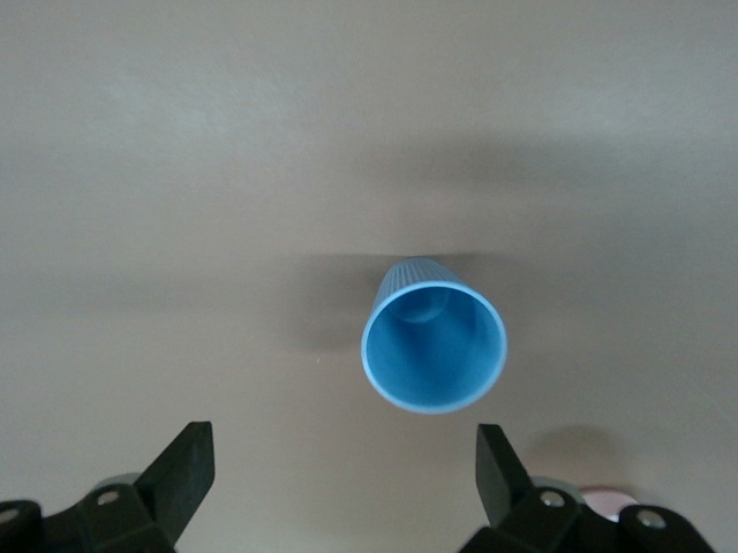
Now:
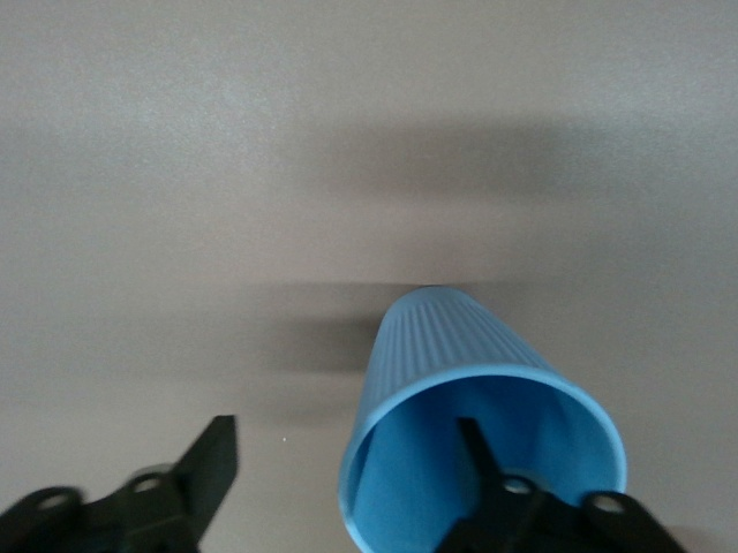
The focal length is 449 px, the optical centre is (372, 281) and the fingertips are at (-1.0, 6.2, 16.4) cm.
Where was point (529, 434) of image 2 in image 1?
[466, 341]
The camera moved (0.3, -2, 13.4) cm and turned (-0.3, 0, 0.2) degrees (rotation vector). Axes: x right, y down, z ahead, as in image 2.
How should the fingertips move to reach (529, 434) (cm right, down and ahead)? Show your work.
Match in image 1: (466, 341)
Lens distortion: small
Corrected for the turn = (466, 341) rotated by (0.3, 0, -0.2) degrees = (466, 338)
Shift in y = 338 - 434 = -96 px
Pixels from centre = 338 - 281 = 57 px
Depth = (focal length * move down - pixels from centre * move ahead) / shift = (449 * (-2) - 57 * 13.4) / (-96) = (-898 - 763.8) / (-96) = -1661.8 / (-96) = 17.3 cm
Right of the camera = (x - centre x) * depth / focal length = (529 - 372) * 17.3 / 449 = 6.0 cm
Down from the camera = (y - centre y) * depth / focal length = (434 - 281) * 17.3 / 449 = 5.9 cm
From the fingertips = (right, down, depth) - fingertips = (6.0, 5.9, 17.3) - (-1.0, 6.2, 16.4) = (7.0, -0.3, 0.9) cm
Between the fingers? no
